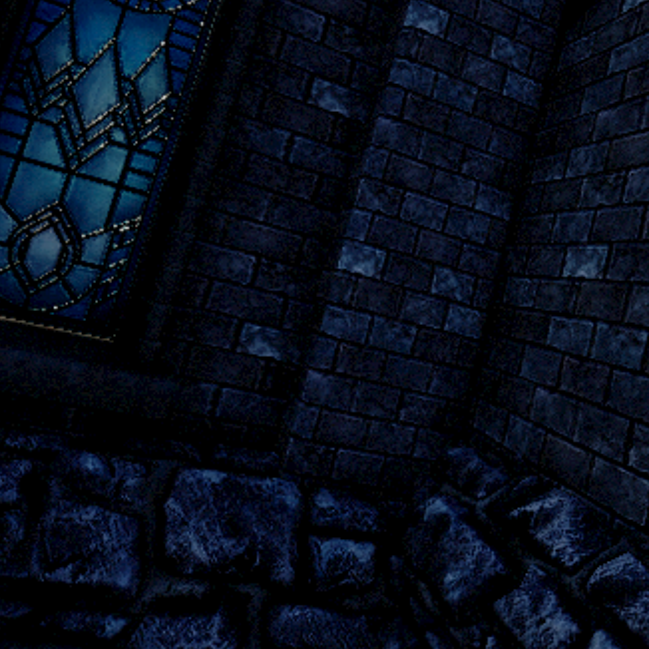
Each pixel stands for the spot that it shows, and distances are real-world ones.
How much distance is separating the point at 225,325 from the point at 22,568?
141 cm

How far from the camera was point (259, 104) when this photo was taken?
365 cm

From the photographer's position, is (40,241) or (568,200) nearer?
(568,200)

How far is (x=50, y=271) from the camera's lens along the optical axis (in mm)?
3811

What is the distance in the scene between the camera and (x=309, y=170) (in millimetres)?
3752

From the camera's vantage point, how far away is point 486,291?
12.4 ft

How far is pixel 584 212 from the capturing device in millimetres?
3225

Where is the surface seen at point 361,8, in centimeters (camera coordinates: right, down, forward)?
(23, -196, 370)

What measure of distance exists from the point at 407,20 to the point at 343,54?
0.44m

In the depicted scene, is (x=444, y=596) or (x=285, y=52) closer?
(x=444, y=596)

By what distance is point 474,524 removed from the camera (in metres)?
3.13

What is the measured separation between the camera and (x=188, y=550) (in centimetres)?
330

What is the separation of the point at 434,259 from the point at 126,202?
1.84 meters

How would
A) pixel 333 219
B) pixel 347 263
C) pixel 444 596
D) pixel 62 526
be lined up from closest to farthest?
pixel 444 596 < pixel 62 526 < pixel 347 263 < pixel 333 219

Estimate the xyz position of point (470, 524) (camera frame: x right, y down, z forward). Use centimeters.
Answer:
(71, 93, 313)

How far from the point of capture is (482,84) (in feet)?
11.9

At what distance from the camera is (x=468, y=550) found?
2.96 m

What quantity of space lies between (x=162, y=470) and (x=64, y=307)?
109 cm

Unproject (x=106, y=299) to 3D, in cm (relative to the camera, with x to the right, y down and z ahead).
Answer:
(-123, -18, 389)

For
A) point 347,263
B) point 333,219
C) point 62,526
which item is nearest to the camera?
point 62,526

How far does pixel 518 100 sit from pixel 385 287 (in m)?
1.45

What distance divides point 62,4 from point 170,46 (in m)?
0.60

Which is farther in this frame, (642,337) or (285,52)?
(285,52)
